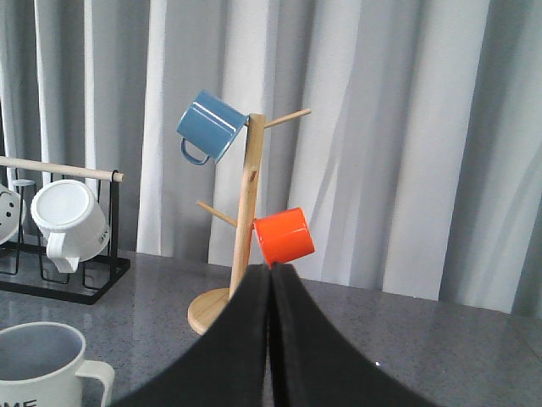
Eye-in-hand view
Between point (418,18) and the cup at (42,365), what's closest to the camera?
The cup at (42,365).
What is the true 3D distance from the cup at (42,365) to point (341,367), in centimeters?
Roughly 40.8 centimeters.
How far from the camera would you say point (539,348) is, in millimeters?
Roughly 610 millimeters.
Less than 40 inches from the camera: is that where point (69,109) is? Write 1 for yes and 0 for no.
1
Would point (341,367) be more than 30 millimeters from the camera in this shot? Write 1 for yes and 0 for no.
1
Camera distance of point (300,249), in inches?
Roughly 21.8 inches.
